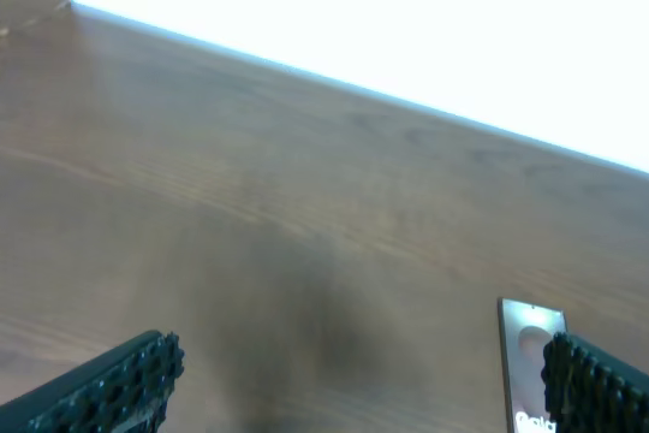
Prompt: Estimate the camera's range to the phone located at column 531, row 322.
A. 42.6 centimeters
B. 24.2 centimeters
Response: A. 42.6 centimeters

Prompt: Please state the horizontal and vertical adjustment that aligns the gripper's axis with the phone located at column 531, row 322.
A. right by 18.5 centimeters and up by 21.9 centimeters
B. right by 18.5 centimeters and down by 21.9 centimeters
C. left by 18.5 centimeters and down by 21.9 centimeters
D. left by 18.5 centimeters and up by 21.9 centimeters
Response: B. right by 18.5 centimeters and down by 21.9 centimeters

